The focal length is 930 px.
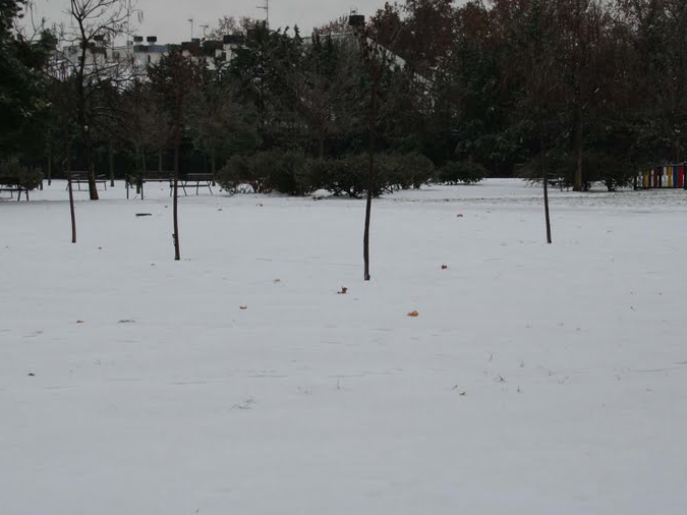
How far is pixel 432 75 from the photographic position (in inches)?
2269

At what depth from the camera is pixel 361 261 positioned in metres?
12.2

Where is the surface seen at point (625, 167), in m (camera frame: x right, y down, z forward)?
(10.97, -3.50, 35.68)

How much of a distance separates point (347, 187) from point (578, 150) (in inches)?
388

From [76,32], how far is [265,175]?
27.0 feet

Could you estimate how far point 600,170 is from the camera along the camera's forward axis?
35659 millimetres

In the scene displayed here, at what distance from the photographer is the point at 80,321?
308 inches

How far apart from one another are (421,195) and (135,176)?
1771cm

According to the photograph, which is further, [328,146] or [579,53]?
[328,146]

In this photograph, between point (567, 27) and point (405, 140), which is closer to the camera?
point (567, 27)

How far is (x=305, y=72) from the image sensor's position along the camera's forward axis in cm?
5240

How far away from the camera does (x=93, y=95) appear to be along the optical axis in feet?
105

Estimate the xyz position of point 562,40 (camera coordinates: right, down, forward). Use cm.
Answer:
(936, -929, 3915)

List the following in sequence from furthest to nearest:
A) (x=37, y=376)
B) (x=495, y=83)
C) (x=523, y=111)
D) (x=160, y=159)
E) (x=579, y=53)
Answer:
(x=160, y=159) > (x=495, y=83) > (x=523, y=111) > (x=579, y=53) > (x=37, y=376)

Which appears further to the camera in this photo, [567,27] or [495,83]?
[495,83]

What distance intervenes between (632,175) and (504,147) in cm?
1572

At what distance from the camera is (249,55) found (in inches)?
2711

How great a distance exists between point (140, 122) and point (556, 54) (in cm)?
2509

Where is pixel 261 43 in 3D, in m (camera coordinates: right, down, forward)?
(-6.07, -15.79, 68.23)

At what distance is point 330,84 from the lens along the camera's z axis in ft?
166

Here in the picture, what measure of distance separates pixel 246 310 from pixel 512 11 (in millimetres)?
49721

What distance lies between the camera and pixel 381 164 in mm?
32447

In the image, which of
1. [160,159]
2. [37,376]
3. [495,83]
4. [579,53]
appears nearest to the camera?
[37,376]
